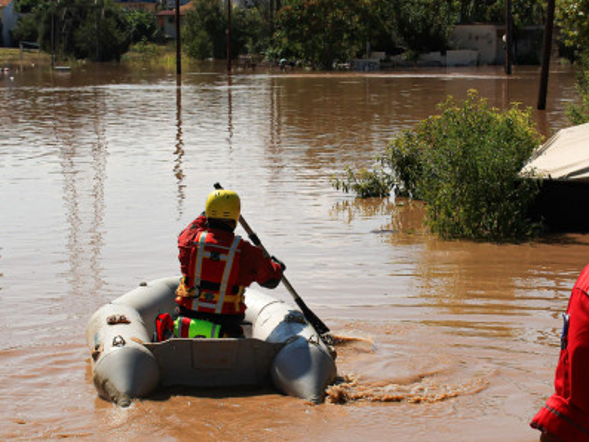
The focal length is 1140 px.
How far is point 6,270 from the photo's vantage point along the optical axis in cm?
1126

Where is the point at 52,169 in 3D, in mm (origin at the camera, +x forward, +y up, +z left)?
(19743, 877, 4165)

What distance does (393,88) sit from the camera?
1714 inches

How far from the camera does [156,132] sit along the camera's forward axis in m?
26.7

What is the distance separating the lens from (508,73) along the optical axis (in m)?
52.0

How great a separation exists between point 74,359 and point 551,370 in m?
3.31

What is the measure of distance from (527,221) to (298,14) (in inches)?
2126

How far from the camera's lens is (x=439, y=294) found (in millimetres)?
9914

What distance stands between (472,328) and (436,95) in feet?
99.4

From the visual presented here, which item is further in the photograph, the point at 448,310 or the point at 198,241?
the point at 448,310

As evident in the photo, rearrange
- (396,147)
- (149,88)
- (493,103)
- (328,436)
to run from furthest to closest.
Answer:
1. (149,88)
2. (493,103)
3. (396,147)
4. (328,436)

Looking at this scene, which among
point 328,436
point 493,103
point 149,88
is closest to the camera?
point 328,436

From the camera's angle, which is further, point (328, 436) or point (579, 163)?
point (579, 163)

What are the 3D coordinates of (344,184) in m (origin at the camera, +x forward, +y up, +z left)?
(16.37, 0.52, -0.73)

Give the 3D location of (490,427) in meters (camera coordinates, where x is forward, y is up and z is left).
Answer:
(6.45, -1.19, -1.12)

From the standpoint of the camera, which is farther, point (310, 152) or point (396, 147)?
point (310, 152)

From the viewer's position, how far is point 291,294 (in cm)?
927

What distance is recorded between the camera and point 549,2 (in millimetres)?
27448

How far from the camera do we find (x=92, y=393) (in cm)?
723

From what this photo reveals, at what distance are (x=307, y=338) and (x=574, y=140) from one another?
7403 mm

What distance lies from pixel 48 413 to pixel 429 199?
23.3 feet

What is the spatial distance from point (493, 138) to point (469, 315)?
13.5ft

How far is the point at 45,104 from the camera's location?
36.3 metres
